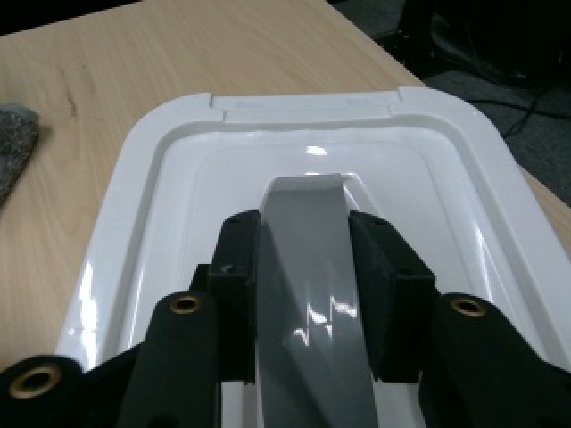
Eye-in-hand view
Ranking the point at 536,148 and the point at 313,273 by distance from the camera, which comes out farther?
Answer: the point at 536,148
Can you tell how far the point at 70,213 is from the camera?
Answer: approximately 31.1 cm
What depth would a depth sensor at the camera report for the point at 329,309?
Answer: approximately 8.4 cm
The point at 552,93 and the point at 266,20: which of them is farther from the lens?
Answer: the point at 552,93
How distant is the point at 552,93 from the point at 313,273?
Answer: approximately 178.4 cm
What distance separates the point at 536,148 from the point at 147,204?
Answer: approximately 149.6 cm
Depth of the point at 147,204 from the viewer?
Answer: approximately 15.1 cm
